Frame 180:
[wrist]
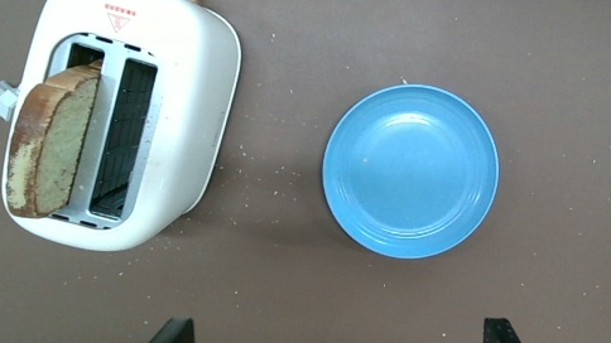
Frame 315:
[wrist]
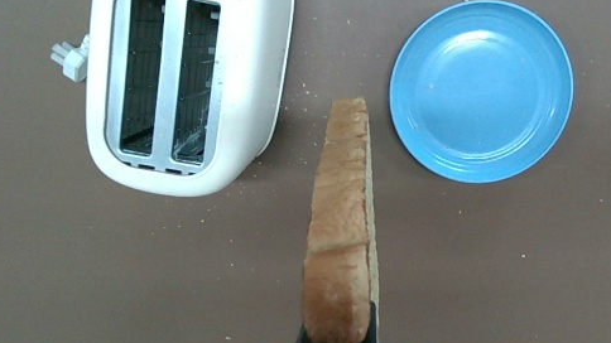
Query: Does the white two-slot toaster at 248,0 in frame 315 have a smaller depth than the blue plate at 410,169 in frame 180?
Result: yes
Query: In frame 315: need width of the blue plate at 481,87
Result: 0.200 metres
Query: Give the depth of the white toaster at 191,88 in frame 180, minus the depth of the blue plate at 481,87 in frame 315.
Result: -0.152 metres
